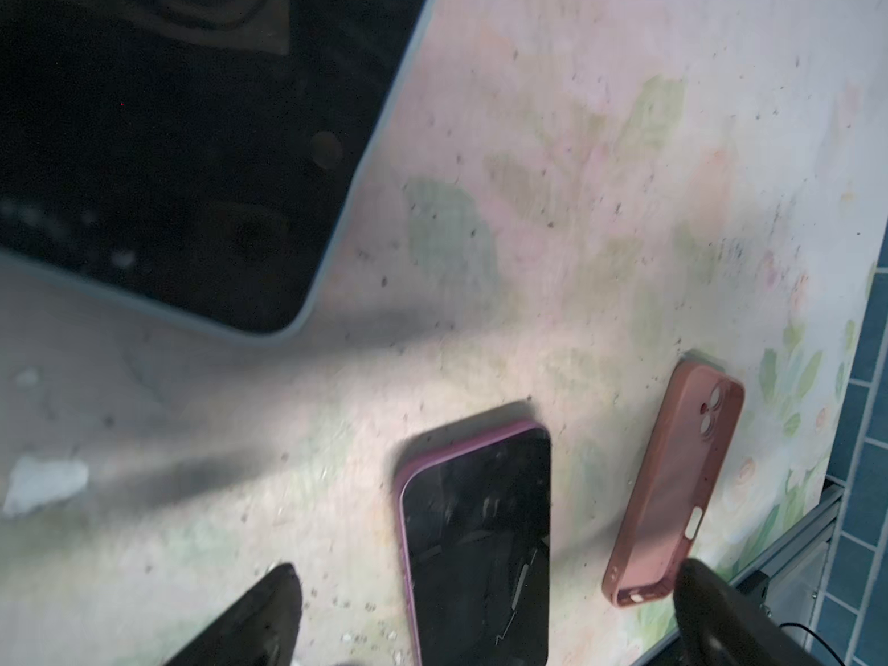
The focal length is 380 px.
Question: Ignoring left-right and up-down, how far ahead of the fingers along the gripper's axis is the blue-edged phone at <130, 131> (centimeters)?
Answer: 3.3 cm.

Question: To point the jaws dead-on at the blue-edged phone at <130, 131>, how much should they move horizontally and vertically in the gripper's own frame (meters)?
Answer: 0.075 m to the left, 0.091 m up.

